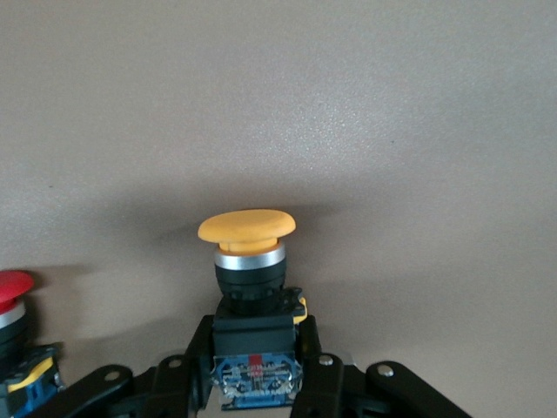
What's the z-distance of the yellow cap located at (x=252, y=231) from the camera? 132 mm.
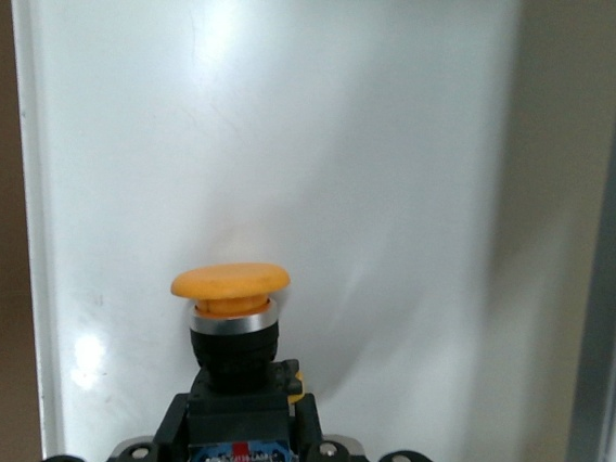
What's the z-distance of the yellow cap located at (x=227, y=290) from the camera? 137 mm.
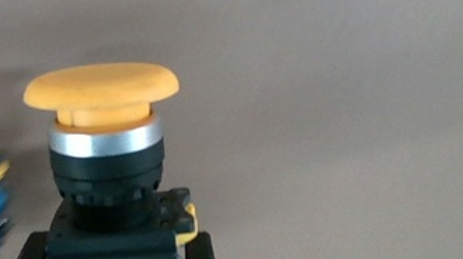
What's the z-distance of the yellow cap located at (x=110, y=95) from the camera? 137 mm.
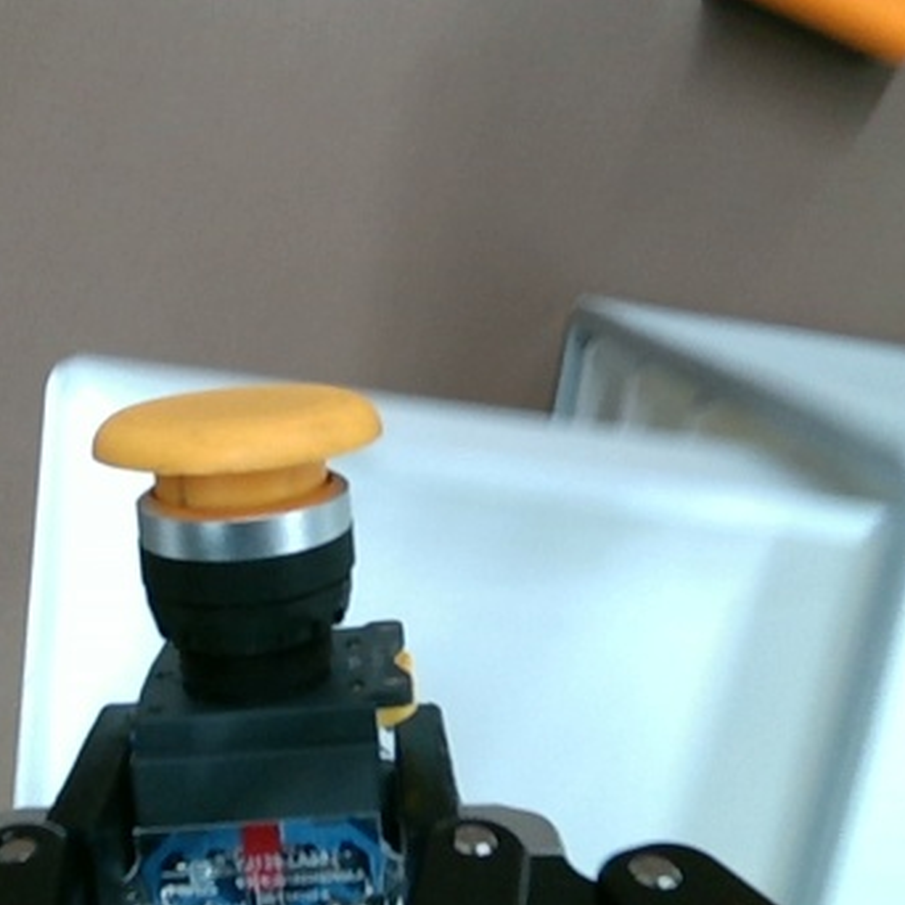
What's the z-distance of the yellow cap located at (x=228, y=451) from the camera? 135 mm.
